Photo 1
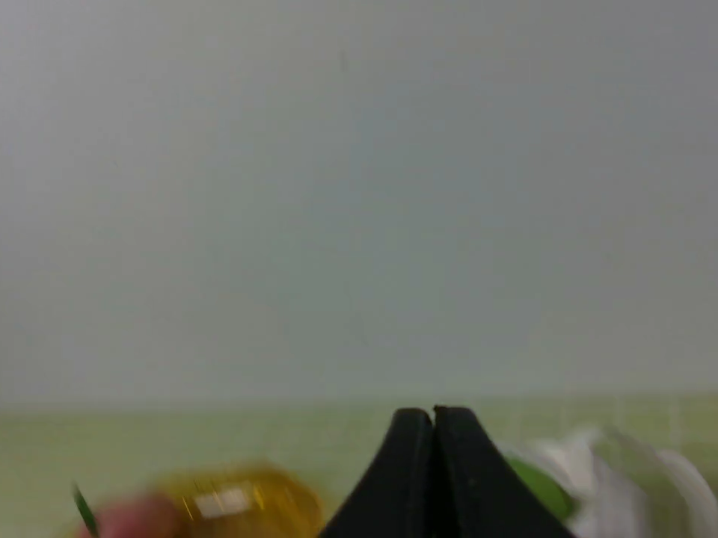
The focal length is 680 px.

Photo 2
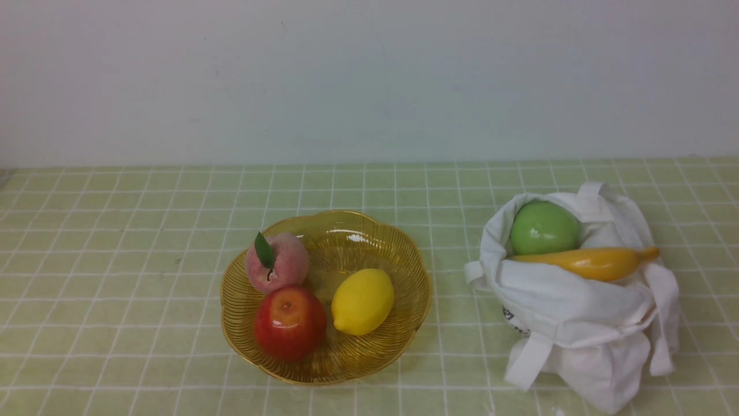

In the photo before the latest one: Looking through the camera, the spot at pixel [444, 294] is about 635 mm away.
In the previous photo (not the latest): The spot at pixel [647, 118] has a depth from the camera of 518 mm.
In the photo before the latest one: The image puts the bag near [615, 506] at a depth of 429 mm.
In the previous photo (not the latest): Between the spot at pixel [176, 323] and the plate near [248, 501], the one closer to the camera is the plate near [248, 501].
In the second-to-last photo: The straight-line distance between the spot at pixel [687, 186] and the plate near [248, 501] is 431 mm.
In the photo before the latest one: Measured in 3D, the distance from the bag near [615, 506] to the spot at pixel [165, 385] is 519 mm.
